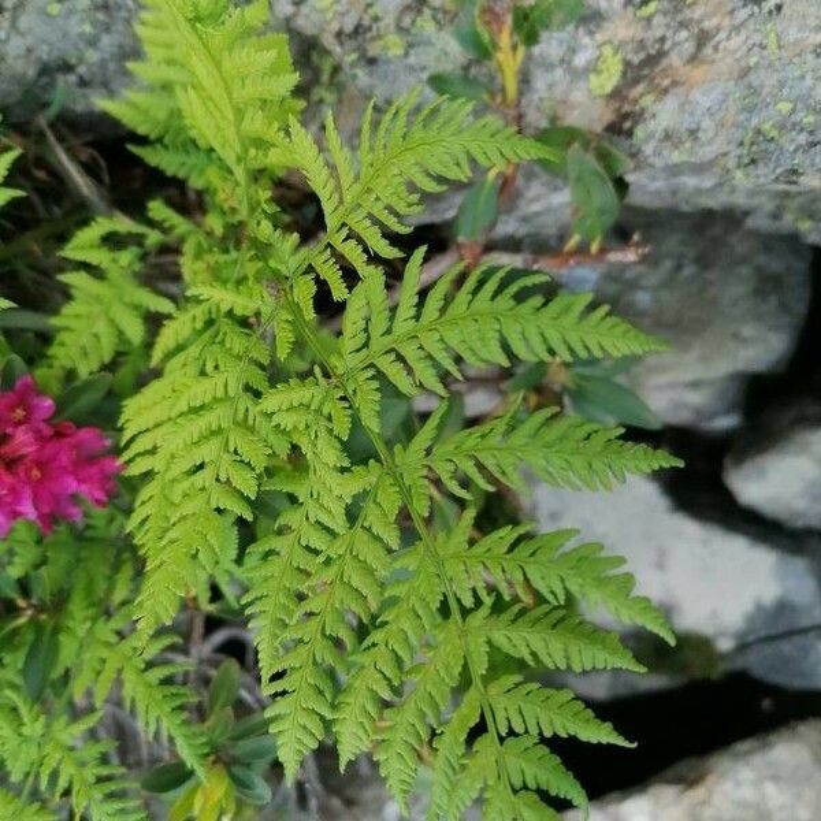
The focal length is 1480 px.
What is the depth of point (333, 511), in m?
0.52
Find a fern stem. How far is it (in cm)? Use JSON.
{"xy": [422, 535], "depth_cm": 53.5}
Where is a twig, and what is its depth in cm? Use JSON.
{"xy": [575, 257], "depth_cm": 63.6}
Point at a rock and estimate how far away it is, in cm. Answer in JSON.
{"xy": [705, 309], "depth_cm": 70.6}
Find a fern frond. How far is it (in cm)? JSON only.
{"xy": [197, 456], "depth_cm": 52.7}
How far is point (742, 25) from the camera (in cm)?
57.1
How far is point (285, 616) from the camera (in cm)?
51.9
